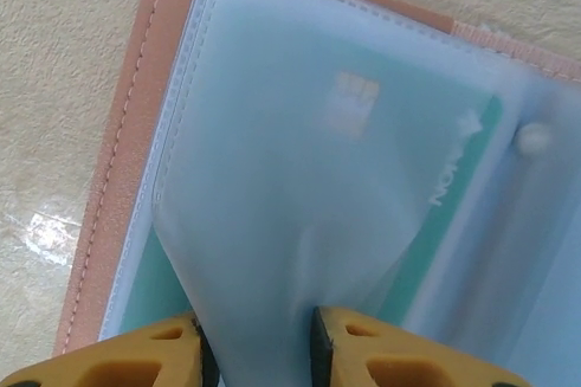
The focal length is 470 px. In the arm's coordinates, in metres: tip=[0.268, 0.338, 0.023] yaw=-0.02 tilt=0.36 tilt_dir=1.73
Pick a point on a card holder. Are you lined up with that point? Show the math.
Card holder: pixel (129, 129)
Where the gripper would land: (265, 329)
Offset right in the image: about -0.030 m
Offset up in the image: about 0.039 m
Image right, in the arm's axes = (cos(yaw), sin(yaw)) = (cos(-0.02), sin(-0.02)) = (1.000, -0.020)
Image up, in the arm's axes = (-sin(yaw), cos(yaw)) = (0.020, 1.000)
Move = offset right * image right + offset up * image up = -0.030 * (1.000, -0.020) + 0.039 * (0.020, 1.000) = (-0.029, 0.040) m
Target = tip + move = (0.268, 0.338) + (-0.029, 0.040) = (0.239, 0.378) m
Length of the move = sqrt((-0.029)^2 + 0.040^2) = 0.049 m
Lined up (within 0.02 m)? 0.049 >= 0.02, so no
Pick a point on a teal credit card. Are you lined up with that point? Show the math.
Teal credit card: pixel (472, 171)
Where the gripper would land: (265, 329)
Offset right in the image: about 0.039 m
Offset up in the image: about 0.032 m
Image right, in the arm's axes = (cos(yaw), sin(yaw)) = (cos(-0.02), sin(-0.02)) = (1.000, -0.020)
Image up, in the arm's axes = (-sin(yaw), cos(yaw)) = (0.020, 1.000)
Move = offset right * image right + offset up * image up = 0.039 * (1.000, -0.020) + 0.032 * (0.020, 1.000) = (0.040, 0.031) m
Target = tip + move = (0.268, 0.338) + (0.040, 0.031) = (0.308, 0.369) m
Length of the move = sqrt(0.040^2 + 0.031^2) = 0.051 m
Lined up (within 0.02 m)? 0.051 >= 0.02, so no
